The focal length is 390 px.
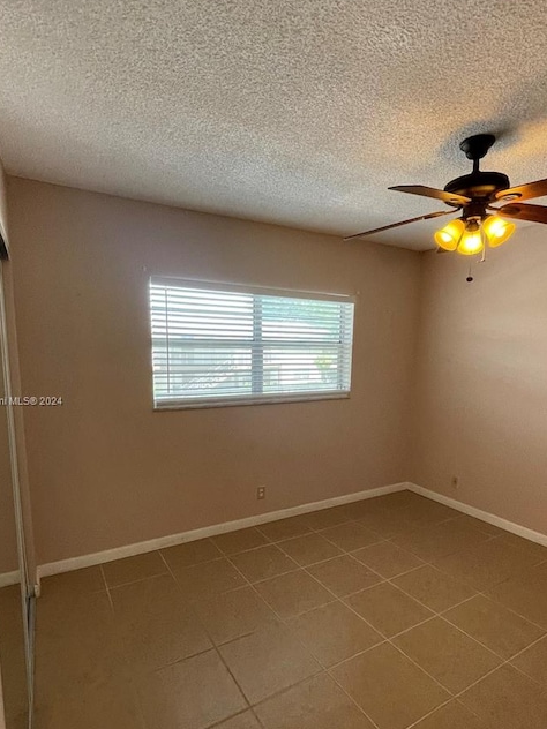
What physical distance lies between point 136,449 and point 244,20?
2.38 metres

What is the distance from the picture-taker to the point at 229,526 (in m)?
3.12

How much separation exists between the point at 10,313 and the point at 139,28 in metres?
1.61

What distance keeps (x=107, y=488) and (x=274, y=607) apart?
1375mm

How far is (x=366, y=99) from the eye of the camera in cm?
164

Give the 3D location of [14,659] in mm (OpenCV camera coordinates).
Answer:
(-869, 995, 1242)

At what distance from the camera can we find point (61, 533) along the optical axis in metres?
2.53

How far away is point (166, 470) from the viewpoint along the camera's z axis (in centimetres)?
287

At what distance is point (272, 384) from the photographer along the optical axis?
3.30m

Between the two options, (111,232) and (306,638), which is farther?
(111,232)

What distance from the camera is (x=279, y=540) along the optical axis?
298 centimetres

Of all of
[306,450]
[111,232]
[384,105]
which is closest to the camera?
[384,105]

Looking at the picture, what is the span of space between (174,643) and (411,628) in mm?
1273

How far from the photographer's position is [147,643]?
1900 mm

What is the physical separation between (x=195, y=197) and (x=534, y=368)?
2850mm

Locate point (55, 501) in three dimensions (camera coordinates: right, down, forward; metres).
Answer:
(-1.42, 0.91, 2.52)

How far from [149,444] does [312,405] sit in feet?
4.72

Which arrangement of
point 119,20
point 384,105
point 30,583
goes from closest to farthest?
point 119,20, point 384,105, point 30,583

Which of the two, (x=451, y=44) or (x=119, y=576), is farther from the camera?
(x=119, y=576)

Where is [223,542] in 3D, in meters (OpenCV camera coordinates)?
(-0.39, 1.40, 2.94)

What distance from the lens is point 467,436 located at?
141 inches

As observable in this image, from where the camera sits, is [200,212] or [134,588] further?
[200,212]

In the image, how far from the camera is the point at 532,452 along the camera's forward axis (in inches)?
121
